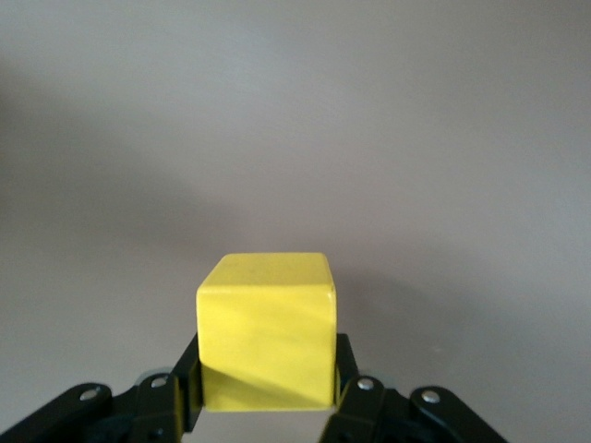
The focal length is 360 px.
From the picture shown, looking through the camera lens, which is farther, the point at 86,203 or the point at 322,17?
the point at 86,203

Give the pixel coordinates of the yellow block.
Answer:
(265, 329)

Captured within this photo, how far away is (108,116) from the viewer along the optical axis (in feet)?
0.99

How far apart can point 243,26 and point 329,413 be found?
0.33 m

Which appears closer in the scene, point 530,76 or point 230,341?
point 230,341

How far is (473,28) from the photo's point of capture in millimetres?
256

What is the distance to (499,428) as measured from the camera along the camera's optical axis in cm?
30.0

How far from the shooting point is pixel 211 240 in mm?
307

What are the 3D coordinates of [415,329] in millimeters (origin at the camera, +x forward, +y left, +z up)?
(296, -97, -88)

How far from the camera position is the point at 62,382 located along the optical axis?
1.147 ft

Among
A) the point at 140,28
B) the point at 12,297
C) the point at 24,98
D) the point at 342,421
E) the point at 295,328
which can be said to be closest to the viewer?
the point at 342,421

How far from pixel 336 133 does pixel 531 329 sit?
22.1 centimetres

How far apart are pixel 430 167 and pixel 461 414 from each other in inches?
8.20

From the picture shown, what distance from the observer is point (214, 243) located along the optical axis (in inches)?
12.07

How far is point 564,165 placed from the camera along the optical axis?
0.859ft

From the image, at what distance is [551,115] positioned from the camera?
25.8 cm

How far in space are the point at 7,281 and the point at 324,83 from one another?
34.6cm

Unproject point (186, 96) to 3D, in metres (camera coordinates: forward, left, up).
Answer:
(0.290, 0.090, 0.103)
